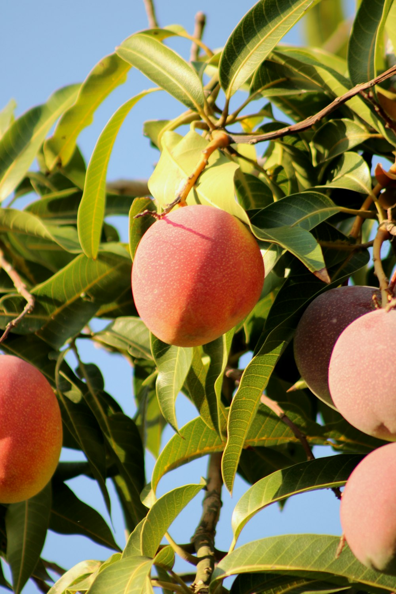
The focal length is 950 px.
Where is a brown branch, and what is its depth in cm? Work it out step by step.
Position in the image: (197, 35)
Opposite edges: (192, 61), (201, 12)
Span in the image = sqrt((201 - 192)^2 + (61 - 12)^2) = 50 px
Real span: about 4.9 cm
Depth = focal length * real span / span in the image = 950 * 4.9 / 50 = 93.1 cm
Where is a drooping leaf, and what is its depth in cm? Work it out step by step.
Position in the image: (98, 181)
Opposite edges: (83, 251), (139, 93)
Span in the image = sqrt((139 - 83)^2 + (251 - 93)^2) = 168 px
Real span: about 12.8 cm
Depth = focal length * real span / span in the image = 950 * 12.8 / 168 = 72.4 cm
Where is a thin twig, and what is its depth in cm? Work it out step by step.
Position in the image: (288, 423)
Opposite edges: (263, 394), (314, 459)
Span in the image = sqrt((314 - 263)^2 + (459 - 394)^2) = 83 px
Real span: about 6.1 cm
Depth = focal length * real span / span in the image = 950 * 6.1 / 83 = 69.8 cm
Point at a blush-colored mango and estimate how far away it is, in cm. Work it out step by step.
Position in the image: (196, 275)
Opposite edges: (164, 341), (227, 212)
Span in the image = sqrt((227 - 164)^2 + (341 - 212)^2) = 144 px
Real span: about 8.7 cm
Depth = focal length * real span / span in the image = 950 * 8.7 / 144 = 57.4 cm
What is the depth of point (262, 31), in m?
0.67
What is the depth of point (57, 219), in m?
0.94
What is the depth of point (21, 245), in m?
0.86
